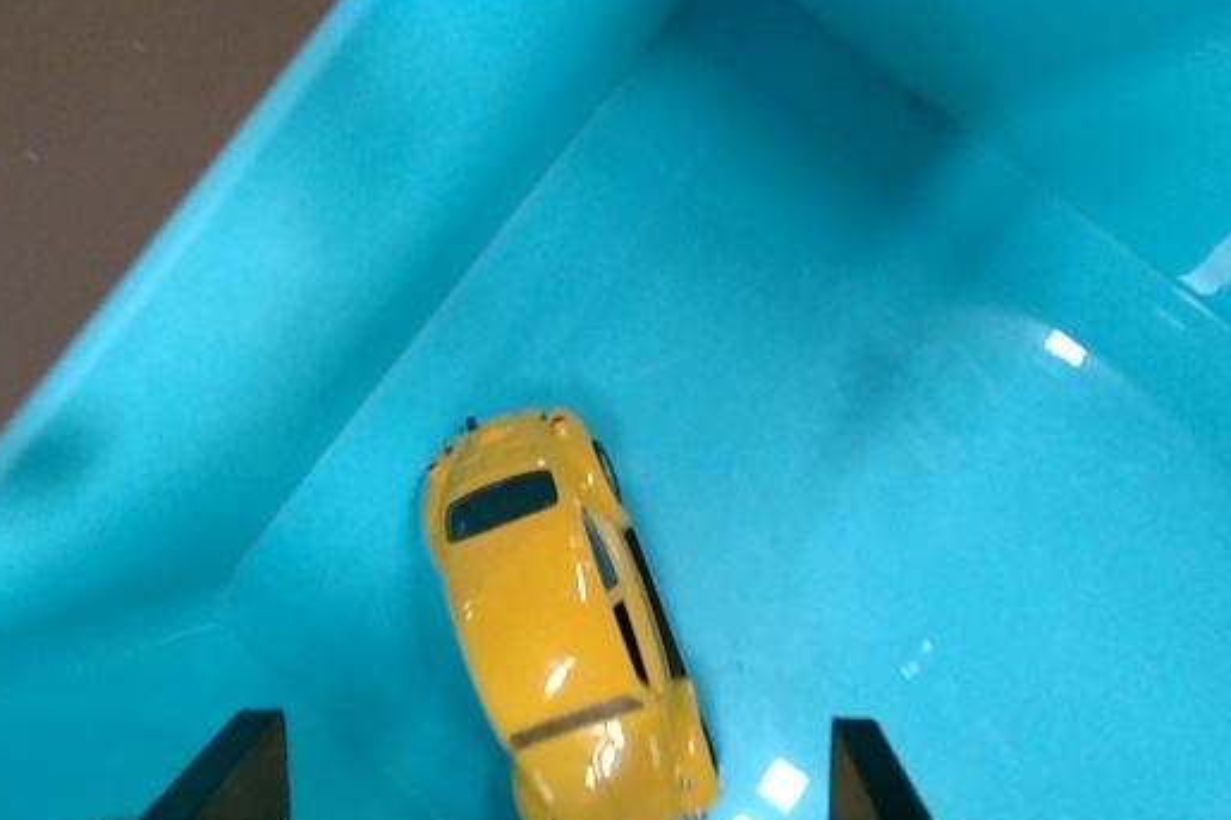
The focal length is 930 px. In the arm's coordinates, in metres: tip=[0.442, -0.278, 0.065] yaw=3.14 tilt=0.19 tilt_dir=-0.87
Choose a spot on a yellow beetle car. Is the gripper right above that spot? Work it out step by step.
Yellow beetle car: pixel (586, 694)
Where the gripper would land: (596, 680)
Offset right in the image ~ -0.002 m
Offset up in the image ~ -0.003 m
Image right, in the arm's axes = (cos(yaw), sin(yaw)) = (cos(3.14), sin(3.14)) = (-1.000, 0.002)
Image up, in the arm's axes = (-sin(yaw), cos(yaw)) = (-0.002, -1.000)
Move = offset right * image right + offset up * image up = -0.002 * (-1.000, 0.002) + (-0.003) * (-0.002, -1.000) = (0.002, 0.003) m
Target = tip + move = (0.442, -0.278) + (0.002, 0.003) = (0.444, -0.275) m
Distance to move = sqrt(0.002**2 + 0.003**2) = 0.004 m
Lined up (within 0.02 m)? 0.004 < 0.02, so yes
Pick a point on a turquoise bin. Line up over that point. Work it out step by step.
Turquoise bin: pixel (916, 180)
Where the gripper would land: (596, 680)
Offset right in the image ~ 0.078 m
Offset up in the image ~ 0.115 m
Image right, in the arm's axes = (cos(yaw), sin(yaw)) = (cos(3.14), sin(3.14)) = (-1.000, 0.002)
Image up, in the arm's axes = (-sin(yaw), cos(yaw)) = (-0.002, -1.000)
Move = offset right * image right + offset up * image up = 0.078 * (-1.000, 0.002) + 0.115 * (-0.002, -1.000) = (-0.078, -0.115) m
Target = tip + move = (0.442, -0.278) + (-0.078, -0.115) = (0.364, -0.393) m
Distance to move = sqrt((-0.078)**2 + (-0.115)**2) = 0.139 m
Lined up before moving (within 0.02 m)? 0.139 >= 0.02, so no
